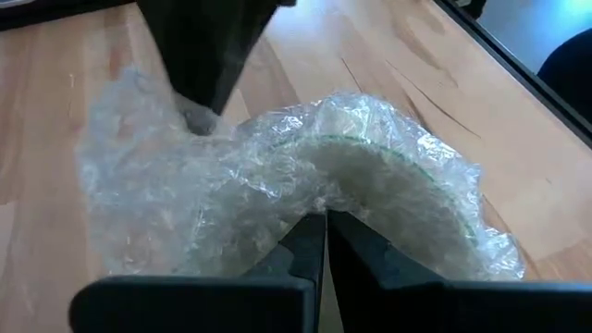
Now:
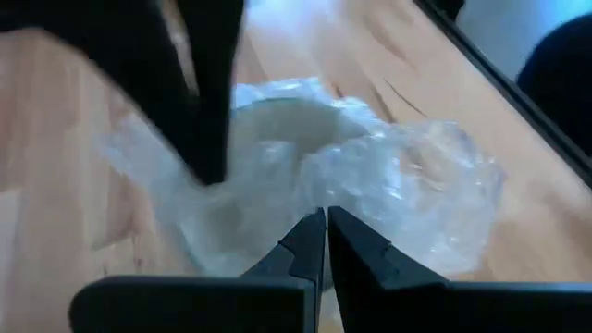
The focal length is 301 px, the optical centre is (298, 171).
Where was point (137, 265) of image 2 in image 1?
hidden
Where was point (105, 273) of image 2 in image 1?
hidden
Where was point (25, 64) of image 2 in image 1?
[23, 64]
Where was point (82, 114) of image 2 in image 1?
[87, 119]
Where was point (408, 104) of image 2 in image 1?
[447, 116]
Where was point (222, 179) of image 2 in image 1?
moved
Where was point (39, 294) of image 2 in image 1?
[32, 331]
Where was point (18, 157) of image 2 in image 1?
[12, 167]
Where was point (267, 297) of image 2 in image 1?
on the gripper
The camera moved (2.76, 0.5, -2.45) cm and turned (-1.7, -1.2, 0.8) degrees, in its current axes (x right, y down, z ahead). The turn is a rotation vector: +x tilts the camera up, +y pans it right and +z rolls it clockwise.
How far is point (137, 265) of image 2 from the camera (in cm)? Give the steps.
In image 1: hidden, so can't triangulate
Depth: about 20.3 cm
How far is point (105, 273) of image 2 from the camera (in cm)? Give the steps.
In image 1: hidden, so can't triangulate
Depth: about 20.1 cm
